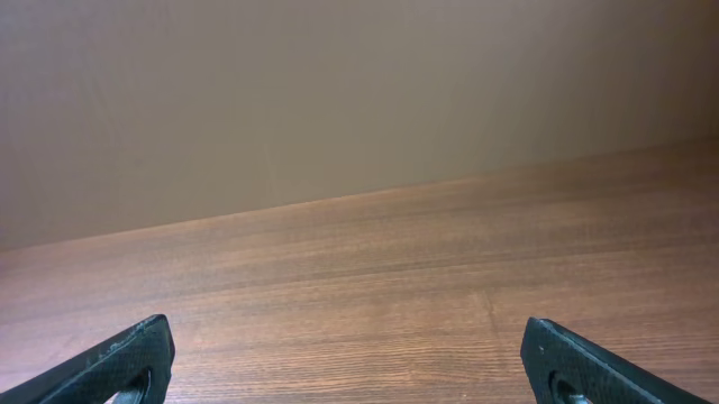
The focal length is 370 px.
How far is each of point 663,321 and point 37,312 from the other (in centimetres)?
72.3

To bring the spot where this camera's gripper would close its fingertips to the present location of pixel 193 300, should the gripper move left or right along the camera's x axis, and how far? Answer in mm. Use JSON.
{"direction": "left", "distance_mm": 202}

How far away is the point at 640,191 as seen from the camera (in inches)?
18.38

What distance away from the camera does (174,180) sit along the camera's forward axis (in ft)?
2.111

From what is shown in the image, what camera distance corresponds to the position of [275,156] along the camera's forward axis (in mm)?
610

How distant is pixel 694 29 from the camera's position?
0.482 meters

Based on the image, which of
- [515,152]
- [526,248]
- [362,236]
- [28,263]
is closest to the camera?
[526,248]

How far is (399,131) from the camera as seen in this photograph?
0.576m

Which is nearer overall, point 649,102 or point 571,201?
point 571,201

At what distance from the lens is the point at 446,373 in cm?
28.9

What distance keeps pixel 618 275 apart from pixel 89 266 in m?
0.739

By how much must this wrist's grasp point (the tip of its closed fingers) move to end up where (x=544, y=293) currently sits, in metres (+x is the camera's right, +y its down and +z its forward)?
(0.179, 0.053, 0.250)

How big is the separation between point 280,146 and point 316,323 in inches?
12.83

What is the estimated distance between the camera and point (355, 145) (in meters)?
0.591

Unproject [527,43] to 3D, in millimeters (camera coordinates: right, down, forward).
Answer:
(239, -220, 504)

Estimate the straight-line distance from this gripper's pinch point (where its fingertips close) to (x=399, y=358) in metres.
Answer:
0.242

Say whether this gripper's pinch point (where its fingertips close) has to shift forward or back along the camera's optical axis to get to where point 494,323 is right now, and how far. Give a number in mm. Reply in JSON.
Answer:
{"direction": "forward", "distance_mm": 230}

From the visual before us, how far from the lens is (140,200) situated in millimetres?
667

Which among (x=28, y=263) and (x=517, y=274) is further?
(x=28, y=263)

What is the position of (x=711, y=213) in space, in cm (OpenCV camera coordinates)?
(39.2, 1.4, 39.8)

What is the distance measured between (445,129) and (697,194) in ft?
1.051

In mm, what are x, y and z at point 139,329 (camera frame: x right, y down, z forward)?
(-48, 29, 81)

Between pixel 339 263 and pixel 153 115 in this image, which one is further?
pixel 153 115

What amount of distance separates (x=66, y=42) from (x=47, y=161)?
8.92 inches

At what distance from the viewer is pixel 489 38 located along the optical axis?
50.4 centimetres

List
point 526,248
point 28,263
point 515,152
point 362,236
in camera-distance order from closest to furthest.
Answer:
point 526,248
point 362,236
point 515,152
point 28,263

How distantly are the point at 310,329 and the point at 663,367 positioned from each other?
28.6 centimetres
